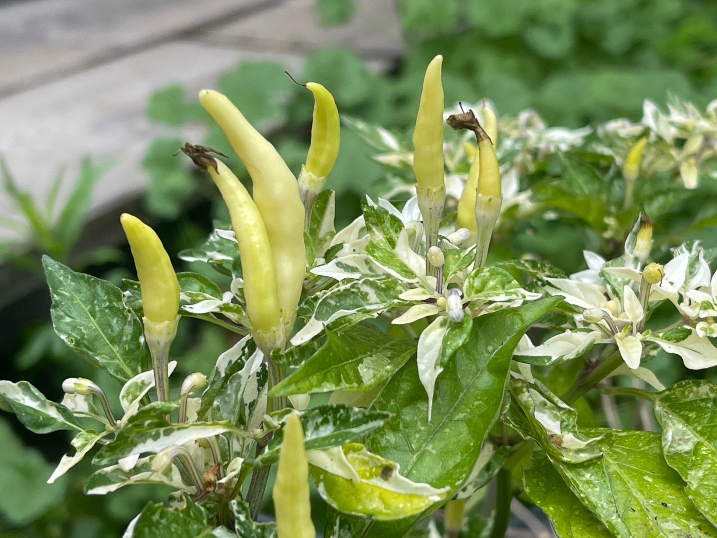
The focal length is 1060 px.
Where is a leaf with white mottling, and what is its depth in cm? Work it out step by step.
Location: (157, 433)
Edges: (97, 453), (246, 432)
Size in the image = √((246 - 97)² + (453 - 432)²) = 150 px
True size ≈ 3.1 cm
Depth = focal length × true size / size in the image = 1060 × 3.1 / 150 = 21.9 cm
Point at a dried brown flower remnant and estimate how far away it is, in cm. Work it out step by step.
Location: (201, 156)
Edges: (180, 147), (228, 158)
Size in the image = √((228 - 180)² + (158 - 147)²) = 49 px
True size ≈ 1.0 cm
Depth = focal length × true size / size in the image = 1060 × 1.0 / 49 = 21.6 cm
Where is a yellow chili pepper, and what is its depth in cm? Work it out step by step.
Location: (268, 199)
Edges: (216, 92), (291, 328)
Size in the image = √((291 - 216)² + (328 - 92)²) = 248 px
True size ≈ 5.2 cm
Depth = focal length × true size / size in the image = 1060 × 5.2 / 248 = 22.2 cm
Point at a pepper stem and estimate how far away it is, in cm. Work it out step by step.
Location: (160, 352)
Edges: (160, 322), (161, 401)
Size in the image = √((161 - 160)² + (401 - 322)²) = 79 px
True size ≈ 1.7 cm
Depth = focal length × true size / size in the image = 1060 × 1.7 / 79 = 22.8 cm
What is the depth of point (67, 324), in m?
0.247
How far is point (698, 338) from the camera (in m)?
0.250
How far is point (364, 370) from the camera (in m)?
0.230
